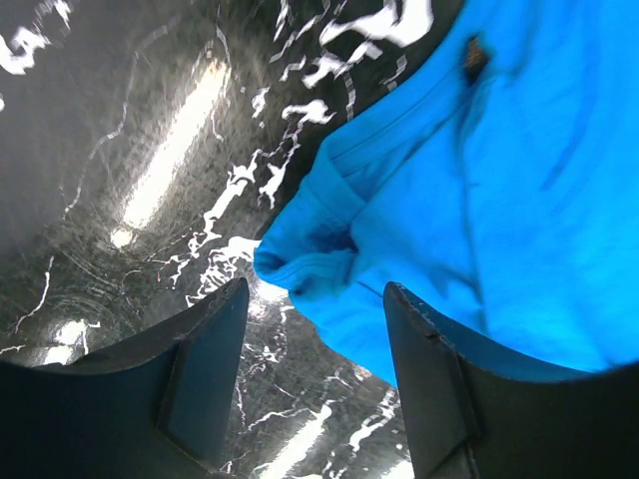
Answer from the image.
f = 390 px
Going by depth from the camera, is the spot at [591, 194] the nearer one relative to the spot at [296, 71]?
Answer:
No.
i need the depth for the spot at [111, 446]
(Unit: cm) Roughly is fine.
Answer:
6 centimeters.
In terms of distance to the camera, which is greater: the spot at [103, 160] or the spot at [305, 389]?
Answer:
The spot at [305, 389].
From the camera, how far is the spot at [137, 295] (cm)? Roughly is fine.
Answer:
21 centimeters.
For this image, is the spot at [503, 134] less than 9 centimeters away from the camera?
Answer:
No.
